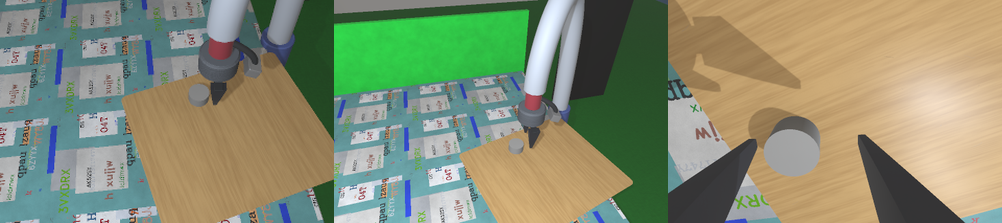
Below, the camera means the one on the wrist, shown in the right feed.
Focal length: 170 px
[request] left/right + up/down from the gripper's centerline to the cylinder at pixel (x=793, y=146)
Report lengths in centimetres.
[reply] 1.6 centimeters left; 2.6 centimeters down
